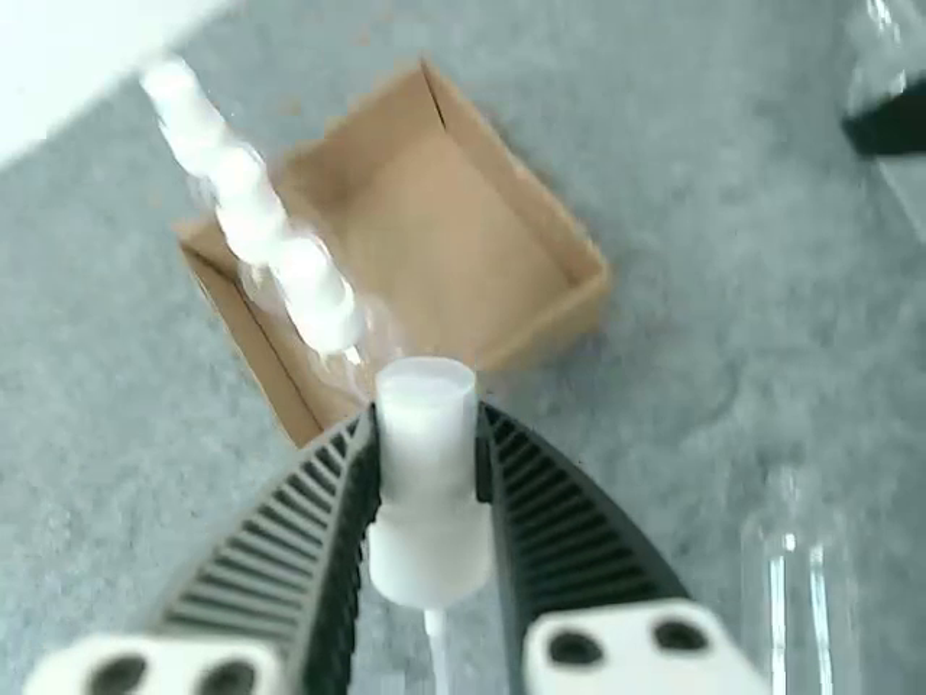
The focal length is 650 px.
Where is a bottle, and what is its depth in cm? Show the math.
Location: (799, 575)
Endpoints: (742, 585), (853, 579)
Size in pixels = √((853 - 742)² + (585 - 579)²) = 111 px
Real size ≈ 4.3 cm
Depth = focal length × real size / size in pixels = 650 × 4.3 / 111 = 25.2 cm
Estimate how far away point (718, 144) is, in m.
0.32
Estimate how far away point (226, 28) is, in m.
0.41
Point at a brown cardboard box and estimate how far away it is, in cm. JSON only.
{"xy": [444, 228], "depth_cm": 34.8}
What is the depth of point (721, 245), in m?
0.31
